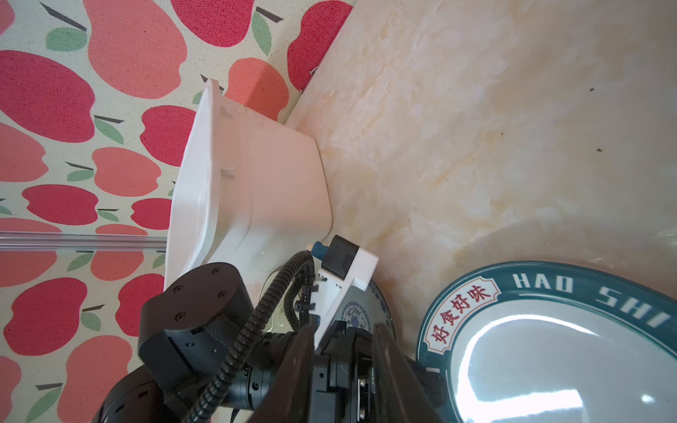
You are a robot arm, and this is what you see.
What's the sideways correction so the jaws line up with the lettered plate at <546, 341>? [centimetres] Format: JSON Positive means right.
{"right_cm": 14.2}
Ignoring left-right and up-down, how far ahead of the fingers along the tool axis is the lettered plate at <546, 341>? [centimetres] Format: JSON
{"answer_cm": 4.5}
